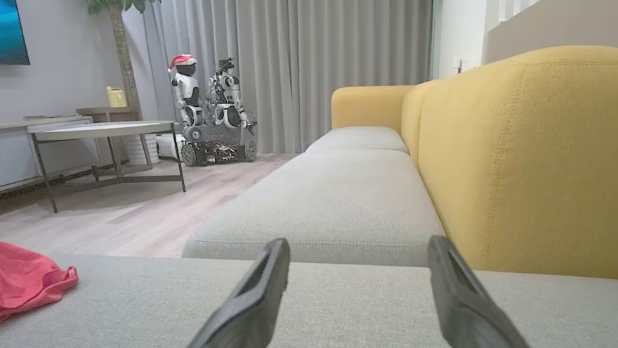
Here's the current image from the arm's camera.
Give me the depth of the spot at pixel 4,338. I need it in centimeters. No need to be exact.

The camera is 36 centimetres from the spot at pixel 4,338.

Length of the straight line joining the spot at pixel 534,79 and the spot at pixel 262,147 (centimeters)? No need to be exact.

I get 367 centimetres.

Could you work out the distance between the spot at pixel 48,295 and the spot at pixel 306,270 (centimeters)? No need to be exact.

Best guess: 31 centimetres.

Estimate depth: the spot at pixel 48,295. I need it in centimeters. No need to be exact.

About 42 centimetres from the camera.

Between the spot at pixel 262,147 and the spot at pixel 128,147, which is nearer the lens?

Closer: the spot at pixel 128,147

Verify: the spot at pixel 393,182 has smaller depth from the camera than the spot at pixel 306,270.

no

